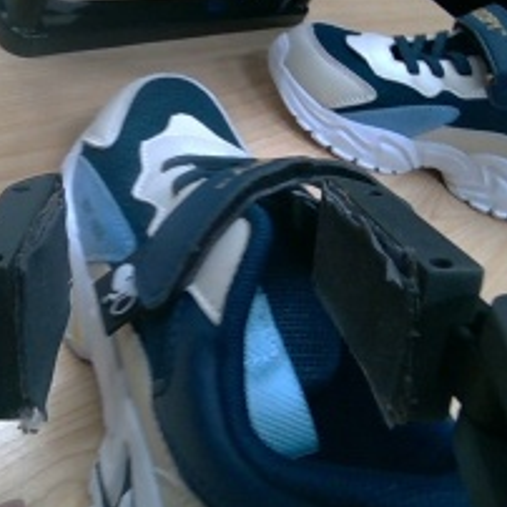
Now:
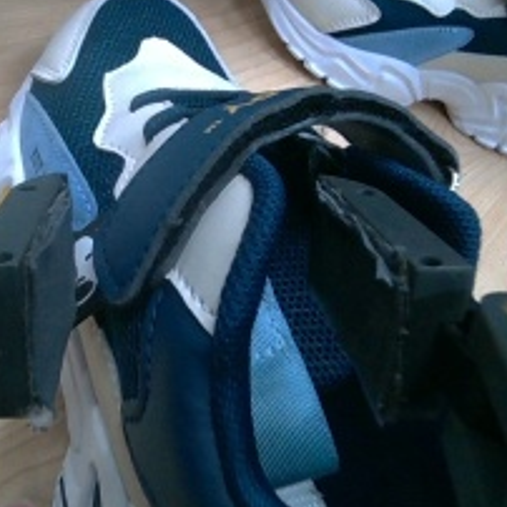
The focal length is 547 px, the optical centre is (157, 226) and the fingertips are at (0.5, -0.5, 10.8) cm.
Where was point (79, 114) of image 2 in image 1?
[121, 173]
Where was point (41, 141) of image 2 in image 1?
[91, 193]
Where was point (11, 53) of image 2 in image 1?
[64, 122]
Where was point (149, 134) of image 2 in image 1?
[176, 189]
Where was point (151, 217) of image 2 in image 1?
[176, 247]
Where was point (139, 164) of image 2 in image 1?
[168, 211]
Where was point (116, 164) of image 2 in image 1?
[150, 211]
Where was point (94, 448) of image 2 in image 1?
[126, 429]
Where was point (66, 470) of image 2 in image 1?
[102, 455]
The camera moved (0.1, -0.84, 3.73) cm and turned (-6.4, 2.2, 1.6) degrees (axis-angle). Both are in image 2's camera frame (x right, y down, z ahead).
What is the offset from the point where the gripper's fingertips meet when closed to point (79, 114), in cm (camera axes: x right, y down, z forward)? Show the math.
Match in image 1: (121, 173)
Lens distortion: small
With the camera's turn undone = (121, 173) rotated by (6.4, -2.2, -1.6) degrees = (97, 111)
Parallax in x = 97 - 79 = 18 px
Pixels from centre = 97 - 157 = -60 px
Depth = (focal length · move right - pixels from centre · move ahead) / parallax = (547 · 0.1 - (-60) · 3.73) / 18 = (54.7 - (-223.8)) / 18 = 278.5 / 18 = 15.5 cm
Right of the camera = (x - centre x) · depth / focal length = (79 - 157) · 15.5 / 547 = -2.2 cm
Down from the camera = (y - centre y) · depth / focal length = (114 - 226) · 15.5 / 547 = -3.2 cm
From the fingertips = (right, down, depth) - fingertips = (-2.2, -3.2, 15.5) - (0.5, -0.5, 10.8) = (-2.7, -2.7, 4.7) cm
Between the fingers? no
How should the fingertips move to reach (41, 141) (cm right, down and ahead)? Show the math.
Match in image 1: (91, 193)
Lens distortion: small
With the camera's turn undone = (91, 193) rotated by (6.4, -2.2, -1.6) degrees = (67, 133)
Parallax in x = 67 - 41 = 26 px
Pixels from centre = 67 - 157 = -90 px
Depth = (focal length · move right - pixels from centre · move ahead) / parallax = (547 · 0.1 - (-90) · 3.73) / 26 = (54.7 - (-335.7)) / 26 = 390.4 / 26 = 15.0 cm
Right of the camera = (x - centre x) · depth / focal length = (41 - 157) · 15.0 / 547 = -3.2 cm
Down from the camera = (y - centre y) · depth / focal length = (141 - 226) · 15.0 / 547 = -2.3 cm
From the fingertips = (right, down, depth) - fingertips = (-3.2, -2.3, 15.0) - (0.5, -0.5, 10.8) = (-3.7, -1.8, 4.2) cm
Between the fingers? no
